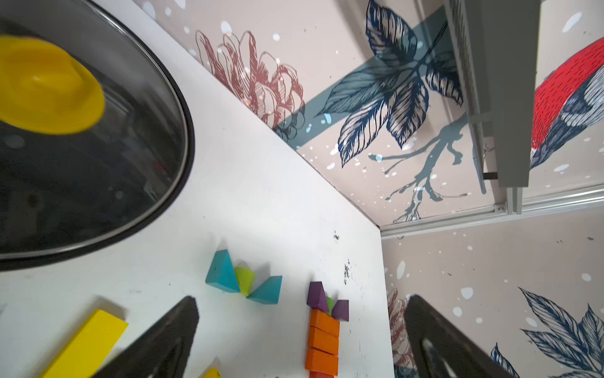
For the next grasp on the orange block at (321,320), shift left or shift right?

Right.

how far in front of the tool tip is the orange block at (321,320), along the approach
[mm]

200mm.

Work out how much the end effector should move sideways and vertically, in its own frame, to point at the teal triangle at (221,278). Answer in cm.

10.0cm left / 13.2cm down.

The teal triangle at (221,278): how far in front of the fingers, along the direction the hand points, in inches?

5.0in.

